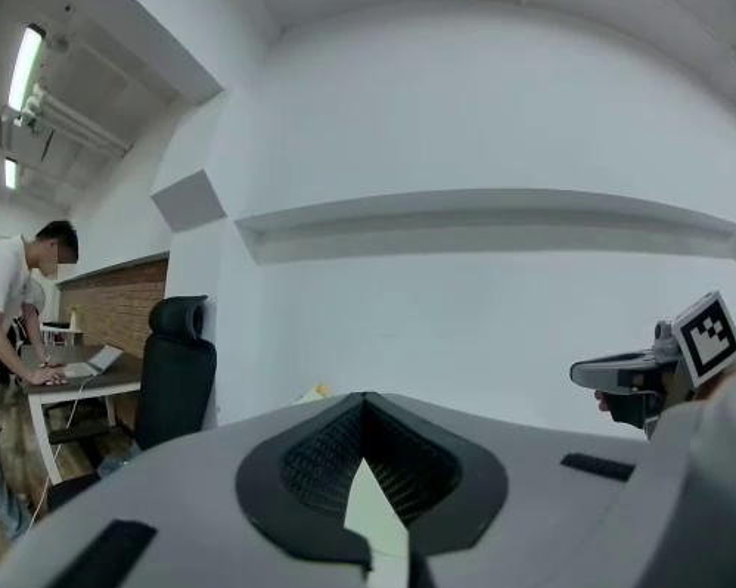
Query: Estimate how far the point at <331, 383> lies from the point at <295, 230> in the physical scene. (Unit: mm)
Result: It's about 629 mm.
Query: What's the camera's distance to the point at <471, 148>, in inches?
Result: The camera is 23.3 in from the point at <471, 148>.
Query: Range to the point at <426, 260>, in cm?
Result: It's 75.8 cm away.
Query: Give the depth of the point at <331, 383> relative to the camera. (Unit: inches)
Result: 31.1 in, roughly.
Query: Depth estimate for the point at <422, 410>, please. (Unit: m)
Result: It's 0.092 m away.
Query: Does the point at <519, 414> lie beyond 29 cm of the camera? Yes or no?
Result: Yes.
